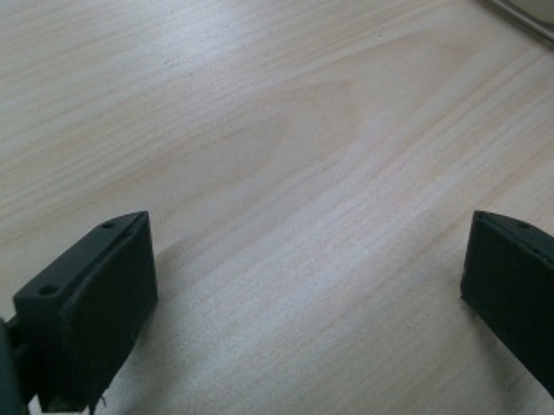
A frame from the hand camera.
Can you tell if the surface at [80, 64] is closer to the camera than the surface at [49, 170]? Answer yes or no.

no

Can you tell if the surface at [419, 305] is closer to the camera than the surface at [32, 35]? Answer yes or no.

yes

Can you tell if the surface at [241, 372] is closer to the camera than the surface at [521, 331]? Answer yes or no.

no

Find the real distance, not the image one, between the surface at [49, 170] and the surface at [528, 35]. Answer in centimetres. Reply in plain English.

From the surface at [49, 170] to the surface at [528, 35] it is 19.3 cm.

Please tell me the depth of the surface at [528, 35] as seen from the camera. Answer in centimetres. Reply in plain English.

The surface at [528, 35] appears at a camera distance of 15.7 cm.

Q: distance between the surface at [419, 305] and the surface at [32, 35], in centimetres? Reply in plain English.

The Euclidean distance from the surface at [419, 305] to the surface at [32, 35] measures 18.1 cm.

